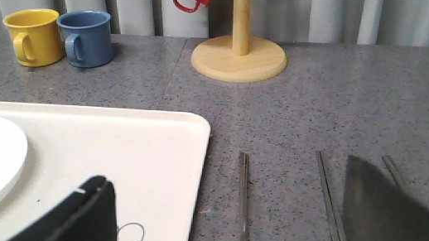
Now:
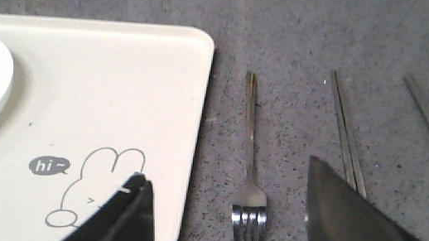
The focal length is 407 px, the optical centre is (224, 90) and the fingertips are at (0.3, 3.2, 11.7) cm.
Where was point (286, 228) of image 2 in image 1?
out of view
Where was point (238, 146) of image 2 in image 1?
[231, 220]
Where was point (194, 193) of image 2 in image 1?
out of view
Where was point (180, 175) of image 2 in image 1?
out of view
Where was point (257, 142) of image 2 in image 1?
[250, 216]
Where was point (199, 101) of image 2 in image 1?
[196, 178]
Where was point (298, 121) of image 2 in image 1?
[288, 197]
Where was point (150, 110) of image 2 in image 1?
[150, 187]
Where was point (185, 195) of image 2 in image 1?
out of view
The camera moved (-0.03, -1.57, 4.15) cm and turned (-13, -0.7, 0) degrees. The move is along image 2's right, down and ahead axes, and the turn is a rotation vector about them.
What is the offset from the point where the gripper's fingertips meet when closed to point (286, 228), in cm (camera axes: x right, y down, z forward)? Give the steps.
Match in image 1: out of view, so can't triangulate
Estimated depth ≈ 28.5 cm
Right of the camera = (x - centre x) · depth / focal length = (286 - 224) · 28.5 / 407 = 4.3 cm
Down from the camera = (y - centre y) · depth / focal length = (228 - 90) · 28.5 / 407 = 9.7 cm
Offset = (right, down, depth) - fingertips = (4.3, 9.7, 28.5) - (0.3, 3.2, 11.7) = (4.0, 6.5, 16.8) cm
Is that point where the fingertips would close? no
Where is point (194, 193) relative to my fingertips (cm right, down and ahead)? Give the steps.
Match in image 1: out of view, so can't triangulate
Estimated depth ≈ 30.5 cm
Right of the camera = (x - centre x) · depth / focal length = (194 - 224) · 30.5 / 407 = -2.2 cm
Down from the camera = (y - centre y) · depth / focal length = (193 - 90) · 30.5 / 407 = 7.7 cm
Offset = (right, down, depth) - fingertips = (-2.2, 7.7, 30.5) - (0.3, 3.2, 11.7) = (-2.5, 4.5, 18.8) cm
Is that point where the fingertips would close? no
